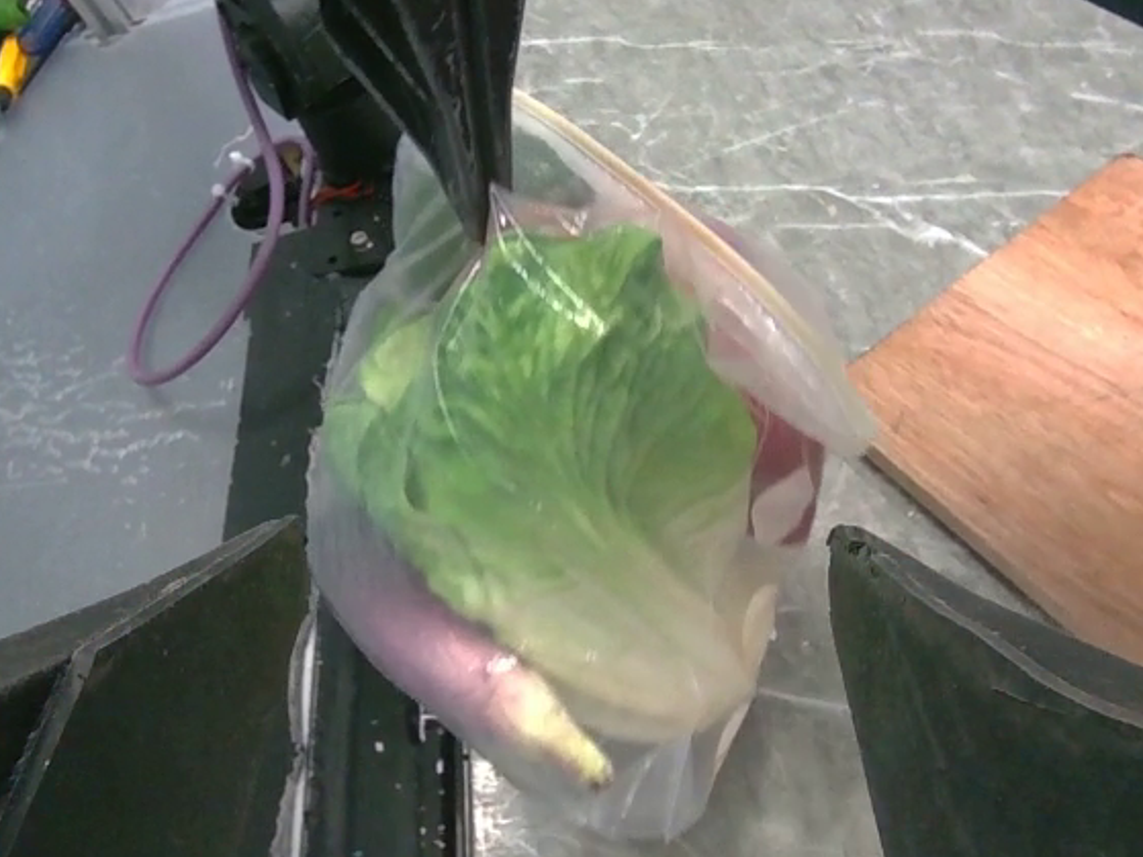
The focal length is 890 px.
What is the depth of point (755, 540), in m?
0.264
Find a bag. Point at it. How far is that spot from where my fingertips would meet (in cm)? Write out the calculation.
Where the fingertips would meet: at (560, 545), depth ≈ 14.9 cm
Bag: at (593, 401), depth ≈ 23.1 cm
Ahead = object depth - fingertip depth = 23.1 - 14.9 = 8.2 cm
Right of the fingertips ≈ 0.6 cm
Down from the fingertips ≈ -2.7 cm
Distance = √(ahead² + right² + down²) = √(8.2² + 0.6² + (-2.7)²) = 8.7 cm
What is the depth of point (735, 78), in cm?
56.4
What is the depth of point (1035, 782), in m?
0.079
